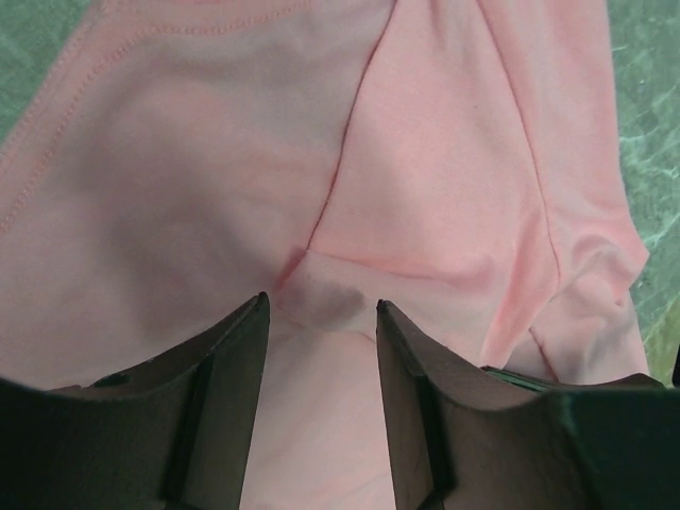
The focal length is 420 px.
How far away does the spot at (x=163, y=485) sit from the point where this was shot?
~0.068 m
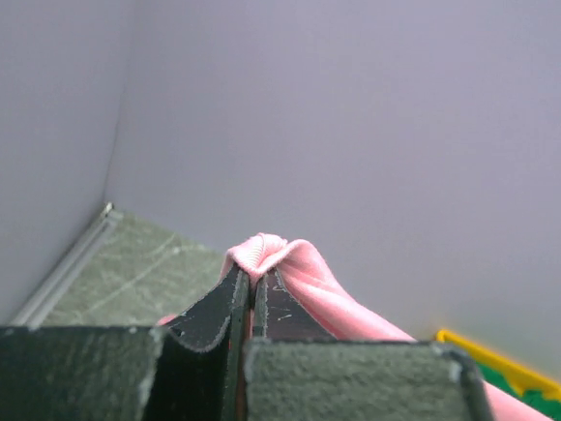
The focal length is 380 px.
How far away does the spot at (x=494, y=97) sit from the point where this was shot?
~0.572 m
